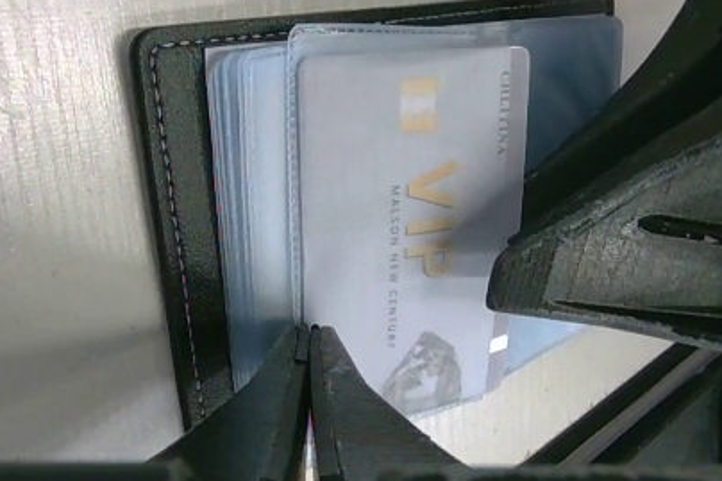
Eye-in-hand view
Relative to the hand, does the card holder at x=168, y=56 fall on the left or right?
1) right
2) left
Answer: 2
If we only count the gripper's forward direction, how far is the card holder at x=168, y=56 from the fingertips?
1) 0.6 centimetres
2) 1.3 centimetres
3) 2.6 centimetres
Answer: 3
